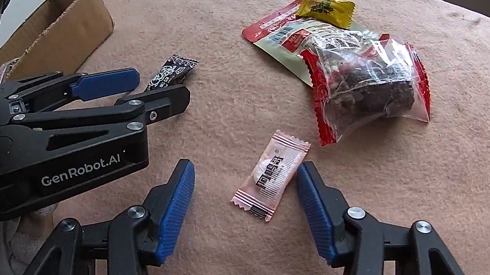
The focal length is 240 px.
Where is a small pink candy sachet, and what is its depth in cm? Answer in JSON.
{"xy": [272, 175], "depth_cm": 12.1}
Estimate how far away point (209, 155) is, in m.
0.136
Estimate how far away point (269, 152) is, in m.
0.130
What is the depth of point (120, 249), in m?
0.055
